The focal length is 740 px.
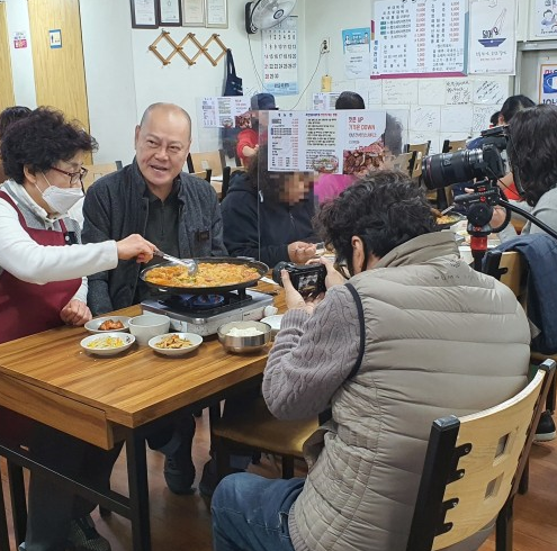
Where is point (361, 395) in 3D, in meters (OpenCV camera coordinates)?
(0.14, 0.21, 1.31)

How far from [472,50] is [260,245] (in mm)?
4484

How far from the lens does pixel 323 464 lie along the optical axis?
1.40 meters

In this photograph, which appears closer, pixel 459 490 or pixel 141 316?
pixel 459 490

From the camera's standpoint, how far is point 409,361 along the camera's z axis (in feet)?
4.17

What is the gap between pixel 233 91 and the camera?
714 cm

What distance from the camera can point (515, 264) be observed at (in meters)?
2.49

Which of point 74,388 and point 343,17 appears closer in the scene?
point 74,388

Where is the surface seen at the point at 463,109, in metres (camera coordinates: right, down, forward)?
(1.64, -1.48, 6.65)

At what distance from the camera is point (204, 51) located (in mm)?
6900

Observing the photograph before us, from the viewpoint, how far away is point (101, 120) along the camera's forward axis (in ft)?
22.2

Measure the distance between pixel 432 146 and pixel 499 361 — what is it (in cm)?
585

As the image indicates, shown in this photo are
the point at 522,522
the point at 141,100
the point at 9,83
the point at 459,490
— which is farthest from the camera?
the point at 9,83

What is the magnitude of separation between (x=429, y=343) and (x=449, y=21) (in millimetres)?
5959

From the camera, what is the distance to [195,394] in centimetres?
168

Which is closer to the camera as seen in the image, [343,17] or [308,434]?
[308,434]

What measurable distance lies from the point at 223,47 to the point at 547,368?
625 cm

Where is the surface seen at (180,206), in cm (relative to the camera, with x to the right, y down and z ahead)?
(-34, -24, 254)

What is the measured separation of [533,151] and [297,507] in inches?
72.3

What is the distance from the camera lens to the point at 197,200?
2596 mm

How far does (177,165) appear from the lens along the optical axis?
8.10ft

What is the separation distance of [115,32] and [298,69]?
7.09ft

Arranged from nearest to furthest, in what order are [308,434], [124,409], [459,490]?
[459,490] → [124,409] → [308,434]
